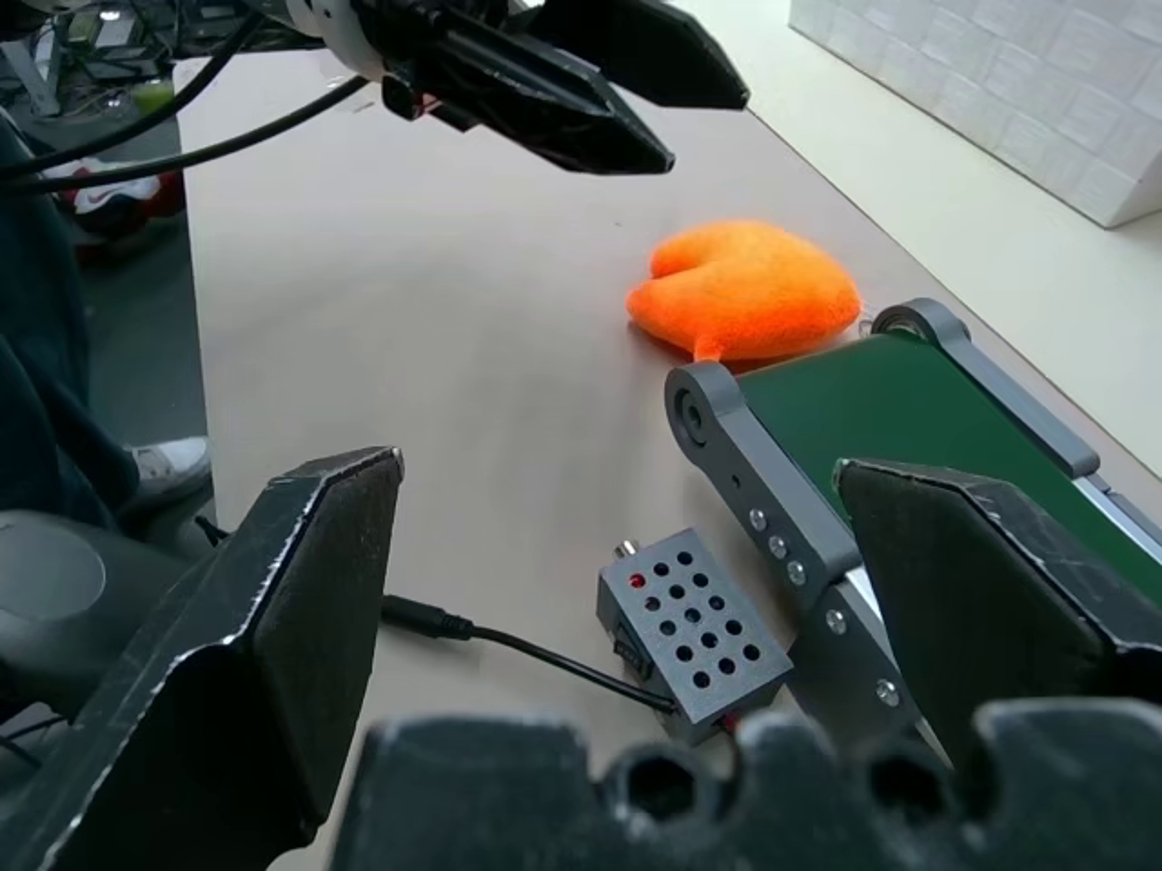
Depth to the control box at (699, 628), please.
22.5 cm
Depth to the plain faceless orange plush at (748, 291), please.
32.0 cm
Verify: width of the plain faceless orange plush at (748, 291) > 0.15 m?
No
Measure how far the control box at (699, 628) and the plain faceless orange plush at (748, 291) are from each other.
16.2 cm
